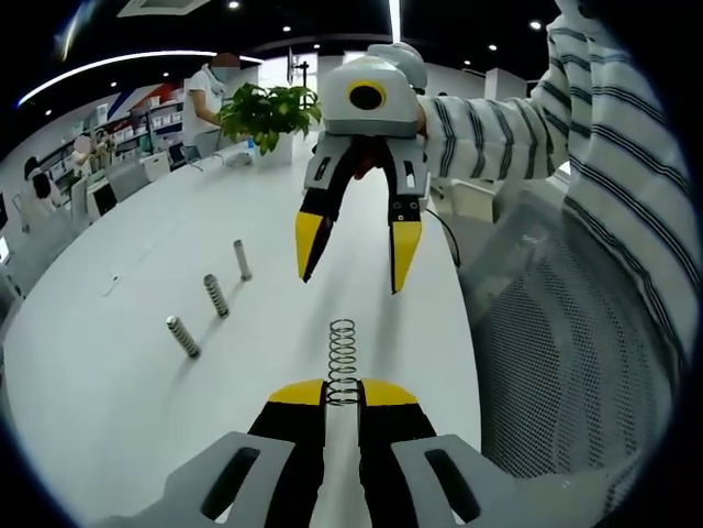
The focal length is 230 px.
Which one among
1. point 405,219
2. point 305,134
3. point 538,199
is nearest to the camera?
point 405,219

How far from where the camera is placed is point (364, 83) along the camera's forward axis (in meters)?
0.118

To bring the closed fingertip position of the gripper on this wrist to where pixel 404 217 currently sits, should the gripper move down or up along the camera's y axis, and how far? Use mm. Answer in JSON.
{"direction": "up", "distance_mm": 98}

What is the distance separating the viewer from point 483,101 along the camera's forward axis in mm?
196

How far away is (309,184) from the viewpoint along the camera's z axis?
0.553ft

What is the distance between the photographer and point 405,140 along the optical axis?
167mm

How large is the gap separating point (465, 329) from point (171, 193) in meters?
0.894

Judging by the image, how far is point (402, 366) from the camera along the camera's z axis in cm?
21.4

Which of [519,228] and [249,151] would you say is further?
[249,151]

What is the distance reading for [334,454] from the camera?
0.480ft

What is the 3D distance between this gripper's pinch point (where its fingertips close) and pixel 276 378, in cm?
11.4

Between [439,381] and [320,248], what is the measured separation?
17.1 centimetres

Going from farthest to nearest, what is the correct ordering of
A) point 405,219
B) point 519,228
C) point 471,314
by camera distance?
point 471,314 > point 519,228 > point 405,219

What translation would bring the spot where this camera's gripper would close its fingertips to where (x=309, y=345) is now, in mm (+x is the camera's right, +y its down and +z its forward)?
(-42, 14, 113)

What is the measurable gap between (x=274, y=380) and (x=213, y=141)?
155.1 cm

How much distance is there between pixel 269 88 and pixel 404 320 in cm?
81.8

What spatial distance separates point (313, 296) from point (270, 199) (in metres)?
0.335

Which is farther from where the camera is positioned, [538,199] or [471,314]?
[471,314]

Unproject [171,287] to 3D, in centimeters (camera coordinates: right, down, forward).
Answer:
(-26.0, 2.0, 27.6)

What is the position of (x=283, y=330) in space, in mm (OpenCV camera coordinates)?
(-68, 61, 241)

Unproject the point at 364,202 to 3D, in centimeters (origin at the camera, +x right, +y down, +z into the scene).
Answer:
(4.0, -16.1, 50.6)

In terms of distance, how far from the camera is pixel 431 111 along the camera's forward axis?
0.659 ft

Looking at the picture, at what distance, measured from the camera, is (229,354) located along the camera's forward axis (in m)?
0.210

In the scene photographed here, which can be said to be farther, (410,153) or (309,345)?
(309,345)

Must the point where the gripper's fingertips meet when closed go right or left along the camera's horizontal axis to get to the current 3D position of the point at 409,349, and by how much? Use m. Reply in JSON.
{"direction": "right", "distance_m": 0.062}

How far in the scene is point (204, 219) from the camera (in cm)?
43.6
